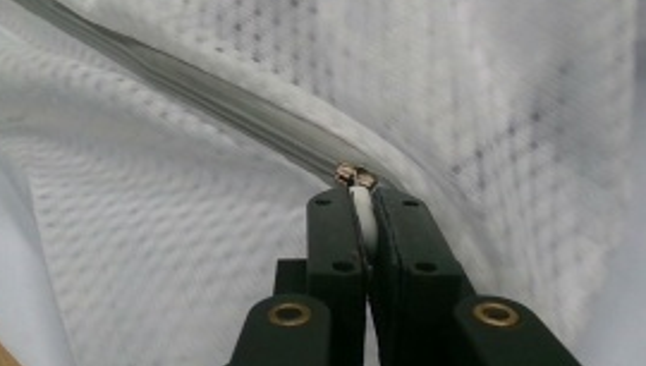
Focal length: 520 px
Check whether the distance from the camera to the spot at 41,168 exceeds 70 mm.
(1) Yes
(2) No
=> (1) Yes
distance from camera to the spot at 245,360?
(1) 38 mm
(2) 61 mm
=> (2) 61 mm
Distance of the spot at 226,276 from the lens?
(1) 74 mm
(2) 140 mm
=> (2) 140 mm
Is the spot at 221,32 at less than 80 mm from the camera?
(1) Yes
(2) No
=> (2) No
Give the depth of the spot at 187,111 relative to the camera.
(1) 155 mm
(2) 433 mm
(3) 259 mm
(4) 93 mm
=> (1) 155 mm
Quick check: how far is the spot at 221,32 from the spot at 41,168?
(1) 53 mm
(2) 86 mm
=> (2) 86 mm
